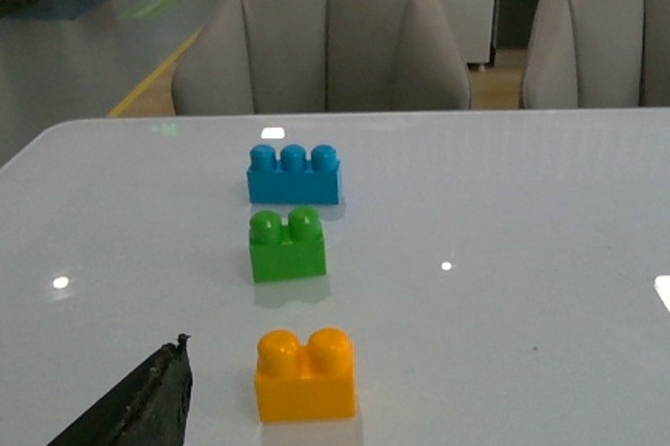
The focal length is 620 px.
the yellow block relative to the jaws, all three axes please
A rough figure will do. Reply in plain English.
The arm brings its fingertips to the yellow block by translating the gripper 2 inches left, 8 inches down and 8 inches forward.

